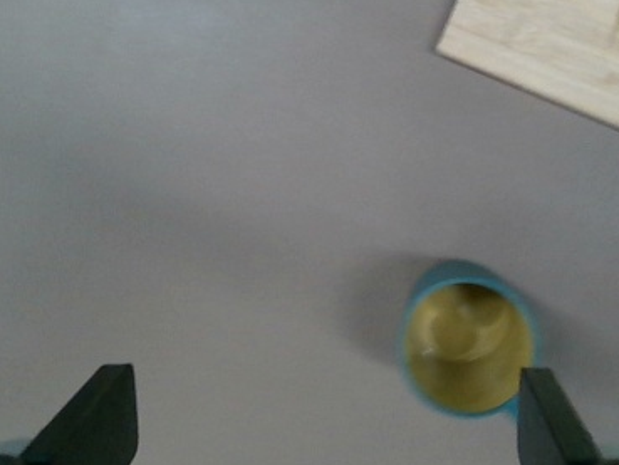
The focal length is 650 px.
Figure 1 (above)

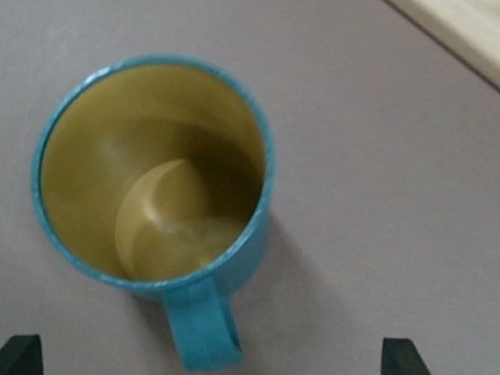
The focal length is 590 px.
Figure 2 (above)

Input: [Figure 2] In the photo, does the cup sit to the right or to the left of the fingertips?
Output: Left.
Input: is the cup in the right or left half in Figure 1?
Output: Right.
